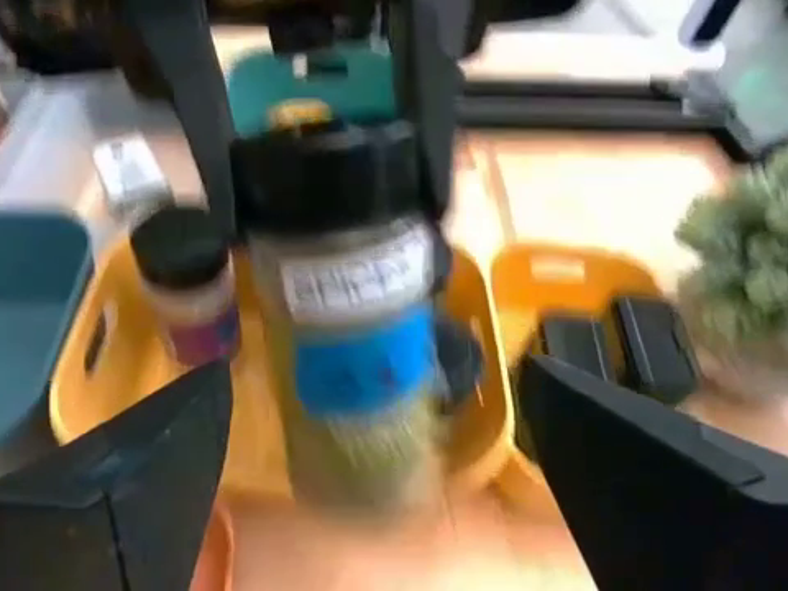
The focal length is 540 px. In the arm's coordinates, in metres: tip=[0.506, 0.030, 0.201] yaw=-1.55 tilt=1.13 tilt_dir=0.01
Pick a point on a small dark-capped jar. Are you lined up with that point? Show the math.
Small dark-capped jar: pixel (187, 286)
Spot straight below the gripper: (352, 493)
Error right in the image ≈ -0.070 m
Error up in the image ≈ 0.115 m
Image right, in the arm's axes = (cos(yaw), sin(yaw)) = (cos(-1.55), sin(-1.55)) = (0.021, -1.000)
Image up, in the arm's axes = (-sin(yaw), cos(yaw)) = (1.000, 0.021)
Move = error right × image right + error up × image up = -0.070 × (0.021, -1.000) + 0.115 × (1.000, 0.021) = (0.114, 0.072) m
Target = tip + move = (0.506, 0.030) + (0.114, 0.072) = (0.620, 0.102) m
Length of the move = √(0.114² + 0.072²) = 0.135 m
Lined up (within 0.02 m)? 0.135 ≥ 0.02, so no
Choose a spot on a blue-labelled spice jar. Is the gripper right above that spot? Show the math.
Blue-labelled spice jar: pixel (347, 330)
Spot straight below the gripper: (352, 493)
Error right in the image ≈ -0.004 m
Error up in the image ≈ 0.022 m
Image right, in the arm's axes = (cos(yaw), sin(yaw)) = (cos(-1.55), sin(-1.55)) = (0.021, -1.000)
Image up, in the arm's axes = (-sin(yaw), cos(yaw)) = (1.000, 0.021)
Move = error right × image right + error up × image up = -0.004 × (0.021, -1.000) + 0.022 × (1.000, 0.021) = (0.022, 0.004) m
Target = tip + move = (0.506, 0.030) + (0.022, 0.004) = (0.528, 0.034) m
Length of the move = √(0.022² + 0.004²) = 0.022 m
Lined up (within 0.02 m)? 0.022 ≥ 0.02, so no
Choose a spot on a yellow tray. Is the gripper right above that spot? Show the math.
Yellow tray: pixel (94, 352)
Spot straight below the gripper: (352, 493)
Error right in the image ≈ -0.120 m
Error up in the image ≈ 0.103 m
Image right, in the arm's axes = (cos(yaw), sin(yaw)) = (cos(-1.55), sin(-1.55)) = (0.021, -1.000)
Image up, in the arm's axes = (-sin(yaw), cos(yaw)) = (1.000, 0.021)
Move = error right × image right + error up × image up = -0.120 × (0.021, -1.000) + 0.103 × (1.000, 0.021) = (0.100, 0.122) m
Target = tip + move = (0.506, 0.030) + (0.100, 0.122) = (0.606, 0.152) m
Length of the move = √(0.100² + 0.122²) = 0.158 m
Lined up (within 0.02 m)? 0.158 ≥ 0.02, so no
